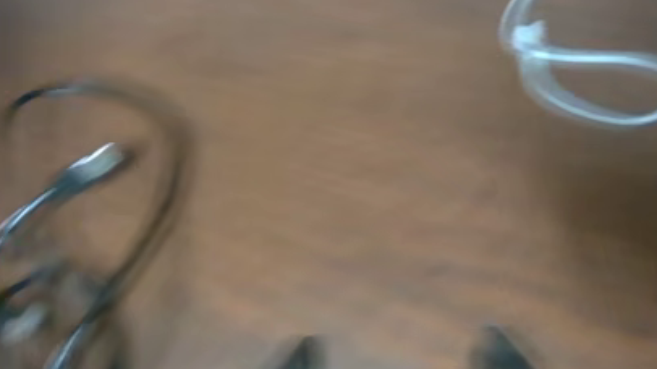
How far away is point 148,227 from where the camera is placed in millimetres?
307

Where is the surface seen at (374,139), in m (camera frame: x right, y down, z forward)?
(0.026, -0.024, 0.285)

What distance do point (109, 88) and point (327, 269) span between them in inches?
7.35

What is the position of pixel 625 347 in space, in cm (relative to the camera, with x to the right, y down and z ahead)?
(13.3, 7.3, 21.9)

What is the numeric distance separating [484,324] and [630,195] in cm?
9.5

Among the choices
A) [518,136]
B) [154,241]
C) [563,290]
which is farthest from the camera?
[154,241]

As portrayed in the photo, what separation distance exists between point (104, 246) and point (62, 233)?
0.098 ft

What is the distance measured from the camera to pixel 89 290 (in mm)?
304

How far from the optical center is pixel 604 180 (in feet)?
0.801

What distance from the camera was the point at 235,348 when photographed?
0.270 metres

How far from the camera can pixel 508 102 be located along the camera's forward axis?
0.270 m

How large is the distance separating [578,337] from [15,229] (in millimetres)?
319

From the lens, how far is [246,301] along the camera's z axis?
0.276m

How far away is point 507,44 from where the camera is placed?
281 mm

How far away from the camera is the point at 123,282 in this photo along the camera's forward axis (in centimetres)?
30.0

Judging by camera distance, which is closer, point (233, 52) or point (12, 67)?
point (233, 52)

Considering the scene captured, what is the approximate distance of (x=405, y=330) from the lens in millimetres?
249

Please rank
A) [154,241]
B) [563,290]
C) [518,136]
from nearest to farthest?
[563,290] → [518,136] → [154,241]

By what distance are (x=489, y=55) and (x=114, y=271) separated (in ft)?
0.784

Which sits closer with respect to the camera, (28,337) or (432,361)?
(432,361)

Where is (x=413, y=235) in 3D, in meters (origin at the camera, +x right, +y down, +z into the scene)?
(0.044, 0.026, 0.263)

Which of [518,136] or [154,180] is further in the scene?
[154,180]

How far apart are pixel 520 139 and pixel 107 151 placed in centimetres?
24.0
